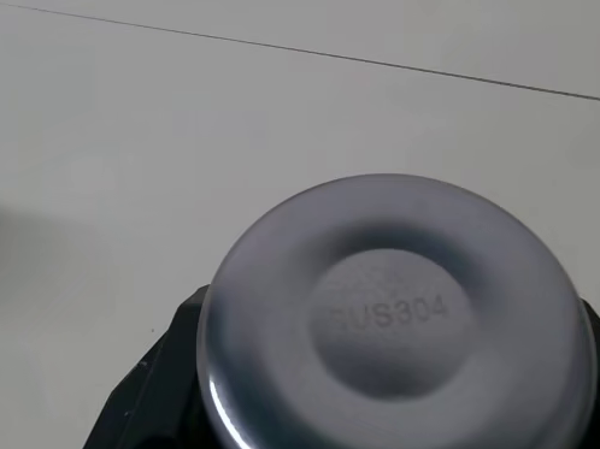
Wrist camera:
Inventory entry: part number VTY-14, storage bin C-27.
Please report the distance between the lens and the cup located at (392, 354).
roughly 0.06m

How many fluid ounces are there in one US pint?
There are 16 US fluid ounces in one US pint.

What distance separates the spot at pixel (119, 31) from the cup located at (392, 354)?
roughly 0.27m

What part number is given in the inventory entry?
The part number given is VTY-14.

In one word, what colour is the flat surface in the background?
White

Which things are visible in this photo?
A round, shiny metal object with a recessed centre, parts of a black gripper and a pale, smooth surface with a thin dark line are visible.

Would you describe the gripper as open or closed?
Open around the metal object

